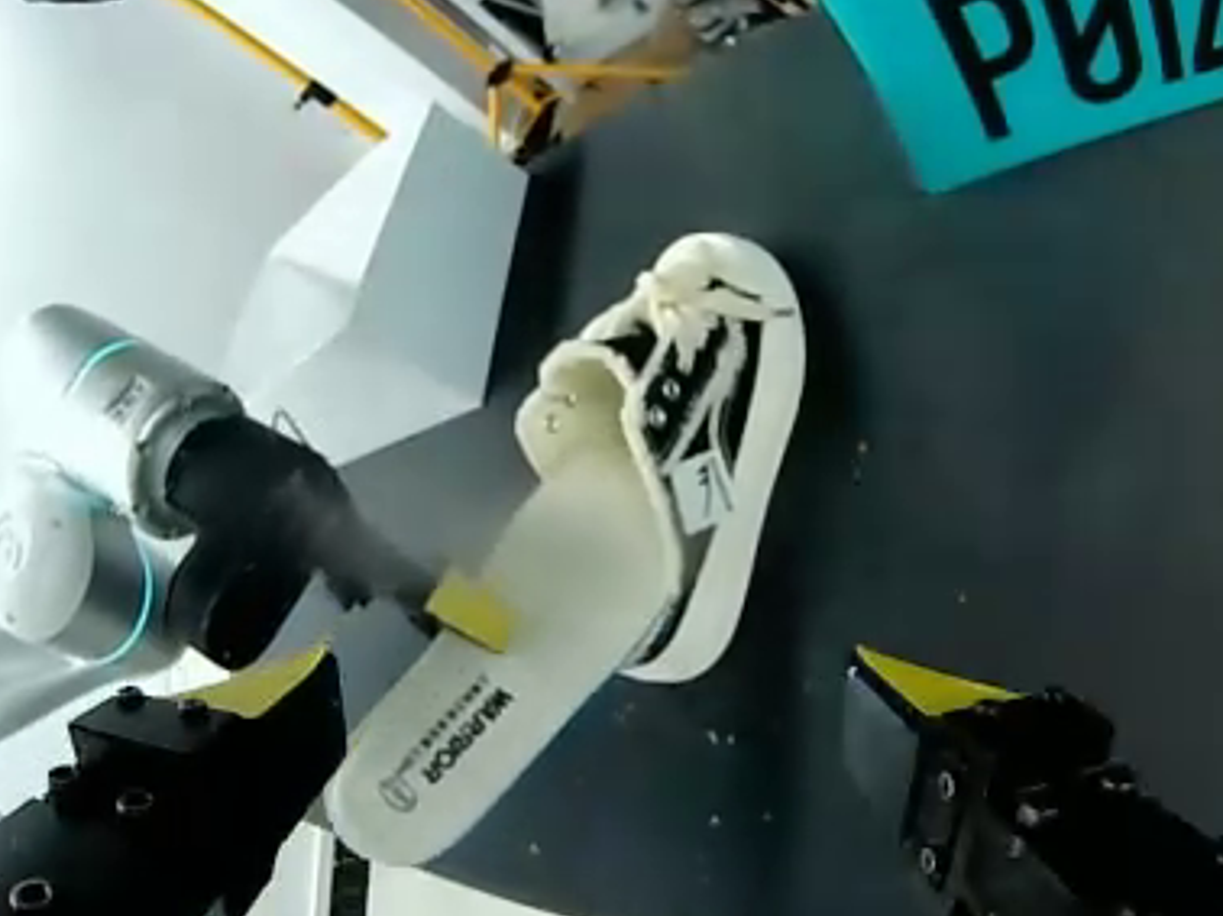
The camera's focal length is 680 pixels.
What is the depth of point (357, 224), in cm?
76.3
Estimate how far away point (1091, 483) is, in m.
0.24
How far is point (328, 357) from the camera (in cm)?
51.8
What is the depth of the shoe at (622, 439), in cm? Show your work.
Real span ≈ 13.3 cm
Edges: (519, 411), (772, 481)
Span in pixels = √((772 − 519)² + (481 − 411)²) = 263 px
Distance from the camera = focal length × real span ÷ span in pixels = 680 × 13.3 ÷ 263 = 34.4 cm
